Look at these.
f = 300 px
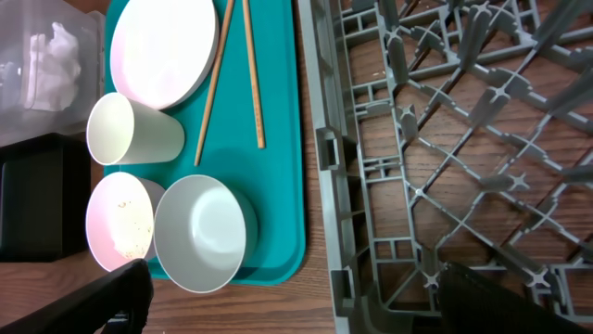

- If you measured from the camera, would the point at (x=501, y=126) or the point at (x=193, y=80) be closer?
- the point at (x=501, y=126)
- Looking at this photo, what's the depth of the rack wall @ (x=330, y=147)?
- 21.9 centimetres
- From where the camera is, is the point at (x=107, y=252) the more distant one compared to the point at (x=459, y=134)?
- yes
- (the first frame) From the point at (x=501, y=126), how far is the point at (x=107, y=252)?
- 45.6 centimetres
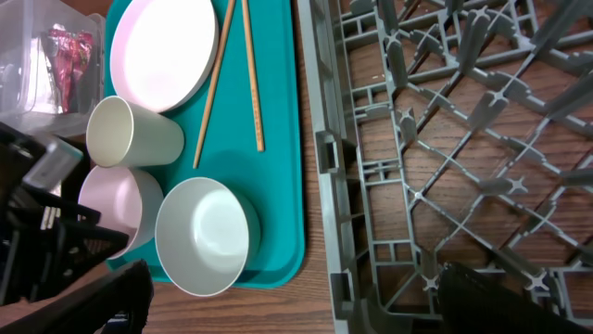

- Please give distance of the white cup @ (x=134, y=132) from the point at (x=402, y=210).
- 27.3 centimetres
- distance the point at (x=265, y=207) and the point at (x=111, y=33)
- 36.1 centimetres
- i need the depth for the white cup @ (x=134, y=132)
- 30.4 centimetres
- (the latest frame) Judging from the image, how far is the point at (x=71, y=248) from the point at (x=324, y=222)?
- 22.0 centimetres
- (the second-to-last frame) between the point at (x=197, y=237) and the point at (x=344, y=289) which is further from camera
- the point at (x=197, y=237)
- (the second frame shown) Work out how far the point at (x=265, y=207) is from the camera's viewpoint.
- 33.0 centimetres
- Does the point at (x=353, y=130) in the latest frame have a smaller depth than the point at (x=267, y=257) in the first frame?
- yes
